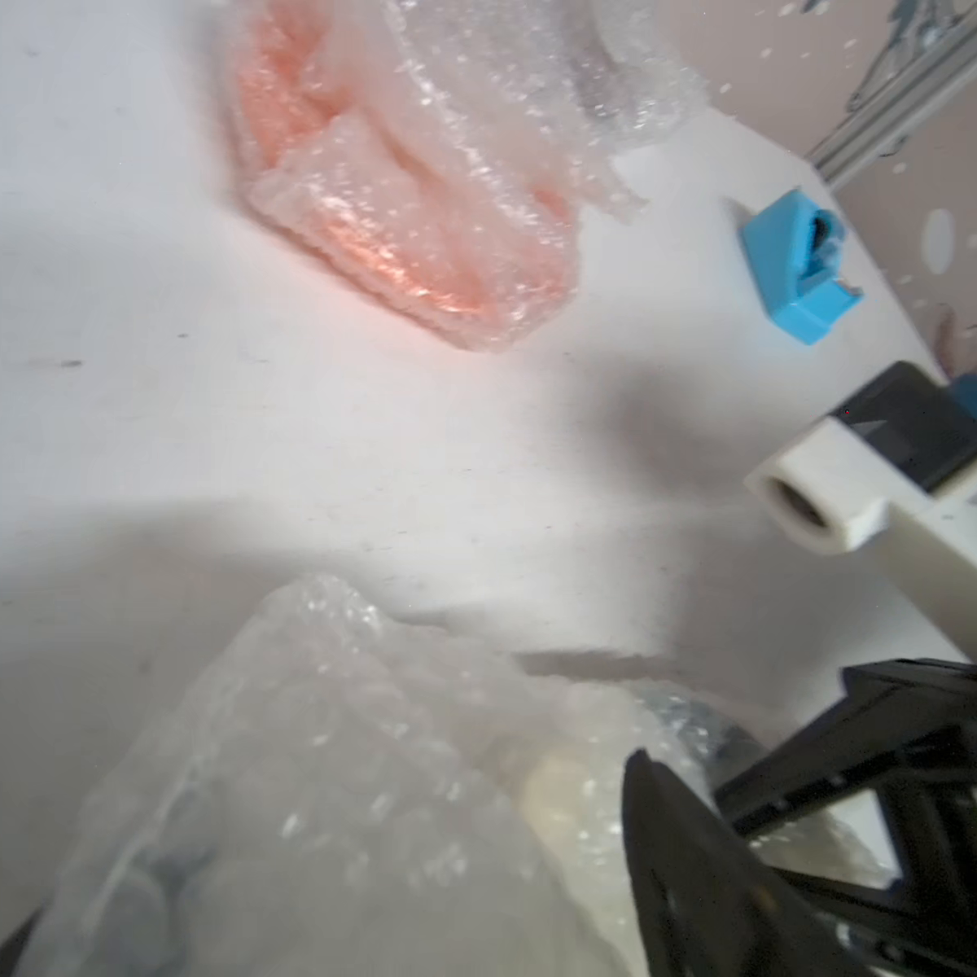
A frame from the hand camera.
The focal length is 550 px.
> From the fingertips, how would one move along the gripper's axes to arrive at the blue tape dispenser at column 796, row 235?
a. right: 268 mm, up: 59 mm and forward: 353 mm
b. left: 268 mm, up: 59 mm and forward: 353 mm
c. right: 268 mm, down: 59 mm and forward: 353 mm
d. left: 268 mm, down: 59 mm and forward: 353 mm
a.
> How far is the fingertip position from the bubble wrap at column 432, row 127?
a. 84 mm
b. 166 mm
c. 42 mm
b.
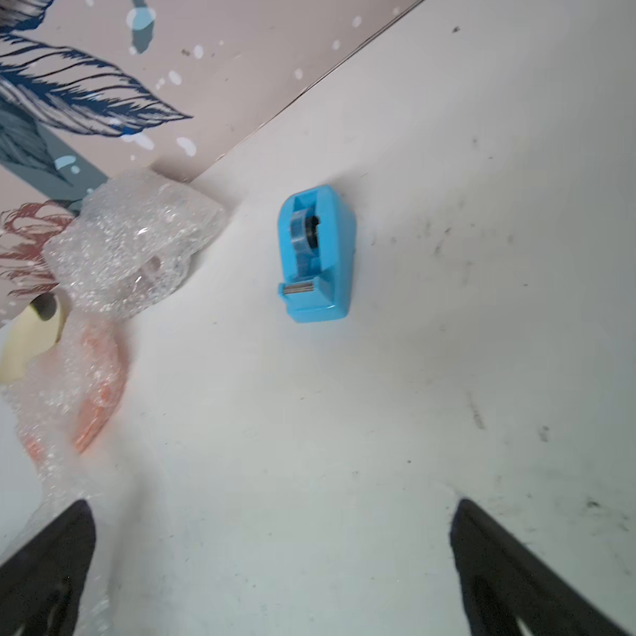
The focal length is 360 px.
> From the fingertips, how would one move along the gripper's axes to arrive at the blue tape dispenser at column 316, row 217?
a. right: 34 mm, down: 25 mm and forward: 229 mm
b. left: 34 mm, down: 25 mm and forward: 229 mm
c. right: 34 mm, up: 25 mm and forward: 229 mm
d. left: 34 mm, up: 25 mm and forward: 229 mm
c.
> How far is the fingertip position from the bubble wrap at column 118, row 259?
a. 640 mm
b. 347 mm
b.
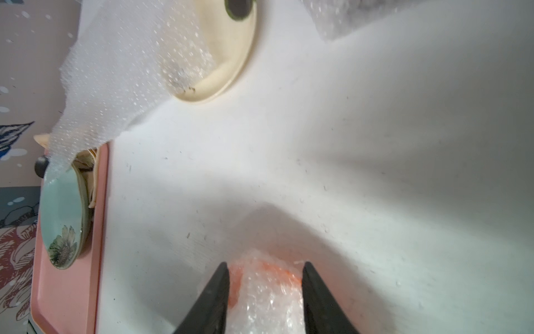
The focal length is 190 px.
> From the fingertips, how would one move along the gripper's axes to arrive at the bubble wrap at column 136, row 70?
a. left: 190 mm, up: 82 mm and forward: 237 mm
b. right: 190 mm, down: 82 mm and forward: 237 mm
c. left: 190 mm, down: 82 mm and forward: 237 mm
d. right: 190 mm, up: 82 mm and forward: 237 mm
a.
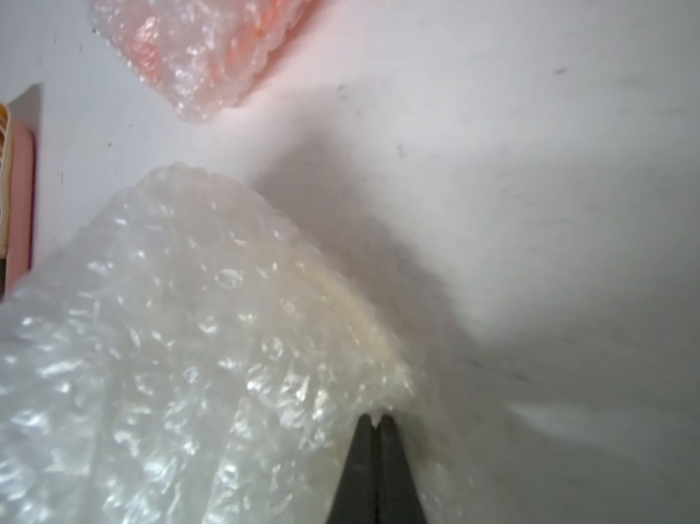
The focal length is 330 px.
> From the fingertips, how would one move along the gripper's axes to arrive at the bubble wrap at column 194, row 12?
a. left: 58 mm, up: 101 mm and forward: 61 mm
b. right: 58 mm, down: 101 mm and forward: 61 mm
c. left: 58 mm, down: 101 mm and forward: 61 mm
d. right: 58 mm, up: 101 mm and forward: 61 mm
a.
